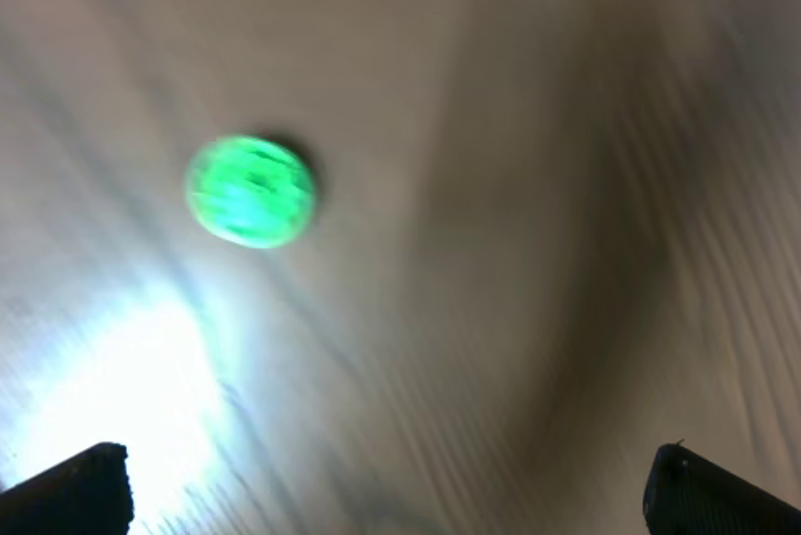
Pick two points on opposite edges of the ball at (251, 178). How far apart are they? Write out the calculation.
True size ≈ 5.4 cm
Edge pixels: (251, 135), (251, 247)
Apparent size = 247 - 135 = 112 px
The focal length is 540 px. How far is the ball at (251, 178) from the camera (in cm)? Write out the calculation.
Distance from the camera = focal length × true size / apparent size = 540 × 5.4 / 112 = 26.0 cm
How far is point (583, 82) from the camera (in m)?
0.29
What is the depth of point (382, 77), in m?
0.28
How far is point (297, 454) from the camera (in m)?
0.30
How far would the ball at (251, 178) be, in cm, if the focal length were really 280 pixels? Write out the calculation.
Distance from the camera = focal length × true size / apparent size = 280 × 5.4 / 112 = 13.5 cm
